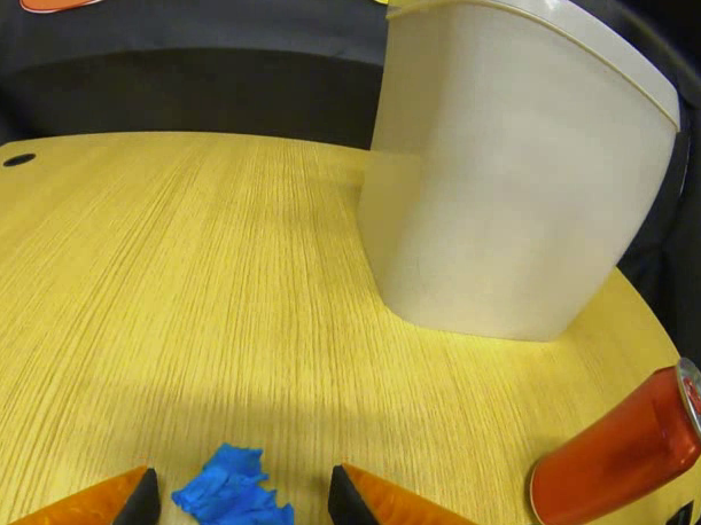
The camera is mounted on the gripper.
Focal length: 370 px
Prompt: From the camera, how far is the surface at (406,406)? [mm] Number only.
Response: 177

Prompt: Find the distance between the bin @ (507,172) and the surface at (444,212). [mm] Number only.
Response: 43

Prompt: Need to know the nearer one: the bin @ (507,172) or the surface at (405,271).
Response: bin @ (507,172)

